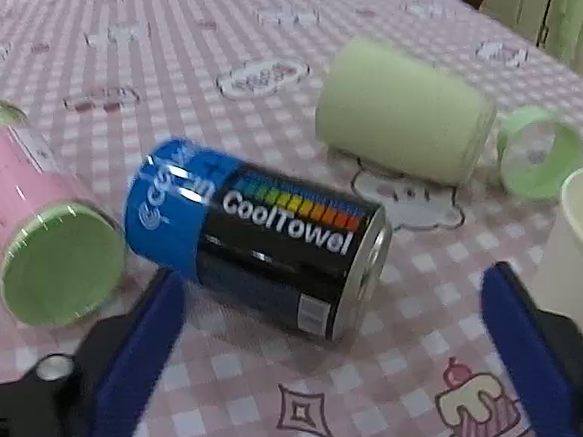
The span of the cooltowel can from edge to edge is 0.059 m.
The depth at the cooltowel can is 0.182 m.
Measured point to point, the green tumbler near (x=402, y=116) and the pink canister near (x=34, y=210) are 0.207 m apart.
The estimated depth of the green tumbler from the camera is 0.280 m.
